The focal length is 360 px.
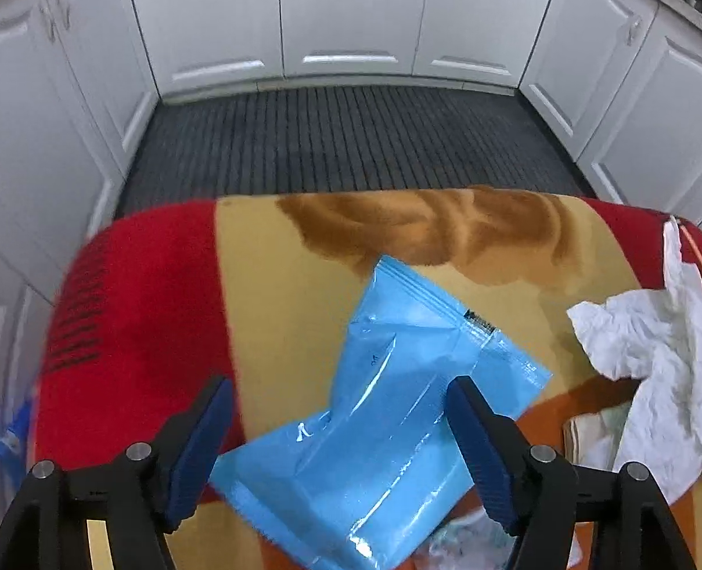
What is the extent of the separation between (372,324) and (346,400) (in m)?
0.030

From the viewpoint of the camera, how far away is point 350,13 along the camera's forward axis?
89.3 centimetres

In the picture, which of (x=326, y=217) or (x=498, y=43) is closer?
(x=326, y=217)

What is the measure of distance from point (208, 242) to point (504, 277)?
0.519ft

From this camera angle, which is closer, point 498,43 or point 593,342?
point 593,342

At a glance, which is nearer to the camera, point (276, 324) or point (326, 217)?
point (276, 324)

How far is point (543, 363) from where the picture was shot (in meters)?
0.157

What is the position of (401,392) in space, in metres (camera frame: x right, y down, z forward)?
(0.018, 0.038, 0.122)

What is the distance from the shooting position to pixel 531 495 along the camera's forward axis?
61mm

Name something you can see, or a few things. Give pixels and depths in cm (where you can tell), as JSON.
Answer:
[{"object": "blue plastic packet", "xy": [380, 432], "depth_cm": 11.8}, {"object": "crumpled white tissue", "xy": [659, 357]}, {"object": "dark ribbed floor mat", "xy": [345, 142], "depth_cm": 99.1}, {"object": "small clear wrapper", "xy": [461, 566]}, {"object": "table", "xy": [142, 322], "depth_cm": 15.5}]

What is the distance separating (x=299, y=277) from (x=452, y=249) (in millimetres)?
81

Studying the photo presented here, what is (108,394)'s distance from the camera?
0.136m

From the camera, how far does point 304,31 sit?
0.933 meters

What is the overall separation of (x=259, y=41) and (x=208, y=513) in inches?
48.44

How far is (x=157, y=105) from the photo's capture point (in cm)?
104.1

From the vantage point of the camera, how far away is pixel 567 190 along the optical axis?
97.5 centimetres

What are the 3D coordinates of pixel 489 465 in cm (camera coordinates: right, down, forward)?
(3.5, 4.5, 7.6)

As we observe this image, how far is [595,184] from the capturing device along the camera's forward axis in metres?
0.907
